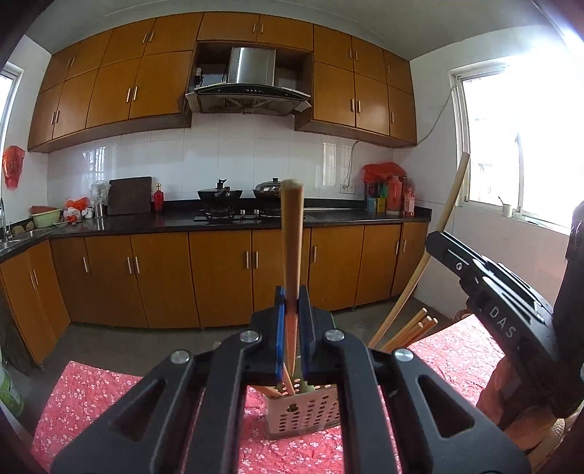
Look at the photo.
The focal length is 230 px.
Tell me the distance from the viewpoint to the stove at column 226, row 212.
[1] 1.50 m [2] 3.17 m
1
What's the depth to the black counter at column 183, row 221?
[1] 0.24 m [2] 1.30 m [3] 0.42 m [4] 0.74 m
2
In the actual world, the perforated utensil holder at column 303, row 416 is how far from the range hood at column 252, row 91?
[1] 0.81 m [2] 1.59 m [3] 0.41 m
2
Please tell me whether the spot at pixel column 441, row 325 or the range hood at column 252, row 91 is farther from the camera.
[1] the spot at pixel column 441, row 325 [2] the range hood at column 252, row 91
1
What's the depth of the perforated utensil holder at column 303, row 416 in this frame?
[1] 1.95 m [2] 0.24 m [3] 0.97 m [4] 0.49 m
2
